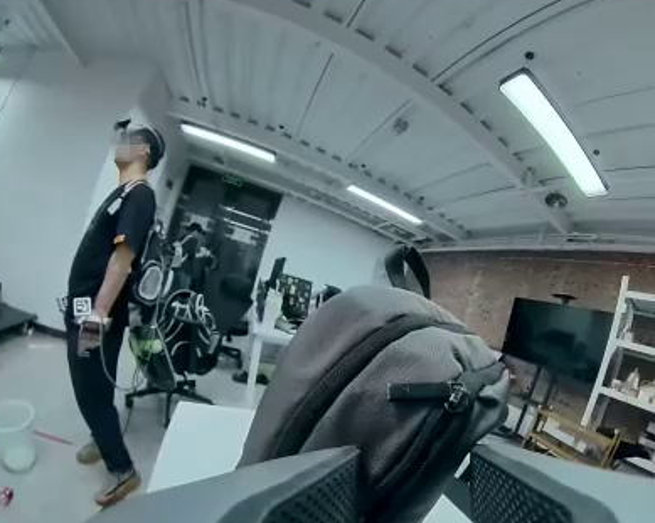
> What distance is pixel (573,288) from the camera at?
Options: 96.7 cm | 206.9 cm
206.9 cm
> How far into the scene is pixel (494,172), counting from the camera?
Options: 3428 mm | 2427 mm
2427 mm
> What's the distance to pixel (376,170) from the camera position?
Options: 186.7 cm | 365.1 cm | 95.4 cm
365.1 cm
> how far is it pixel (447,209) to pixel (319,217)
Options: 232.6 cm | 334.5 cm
232.6 cm
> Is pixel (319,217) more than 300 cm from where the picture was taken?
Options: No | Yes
Yes
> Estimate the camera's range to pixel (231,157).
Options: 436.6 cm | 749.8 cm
436.6 cm
